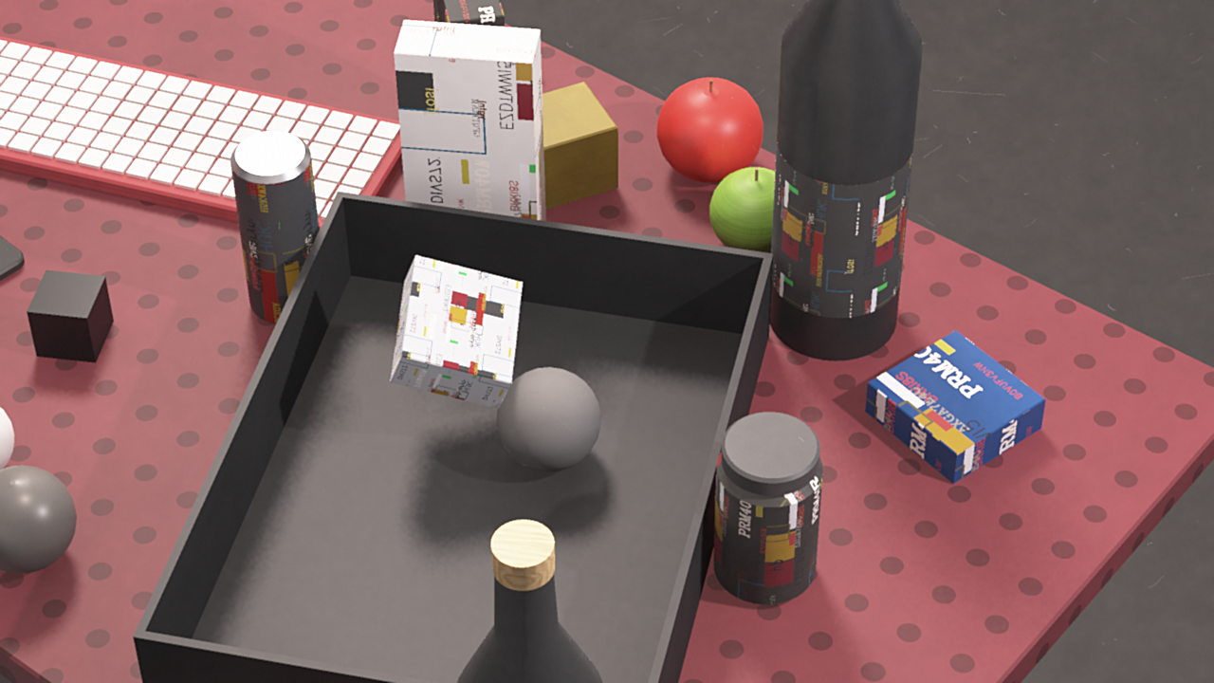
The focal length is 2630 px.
Can you measure the ball near (548,419) to the can near (274,215) in feet? Answer in a sentence.
=> It's about 0.8 ft.
Is the ball near (548,419) farther from the camera than the spot at pixel (8,112)?
=> No
Distance from the keyboard near (170,132) to the box near (954,406) in feet? Tell me briefly.
=> Roughly 2.0 ft.
does the camera sit more than 10 ft from the can near (274,215)
=> No
how far between the spot at pixel (627,673) and the spot at pixel (991,438)
[feet] Tell me briefly.
=> Looks like 1.0 ft.
Depth ordering question: the spot at pixel (516,594) in front of the spot at pixel (284,24) relative to the camera?
=> Yes
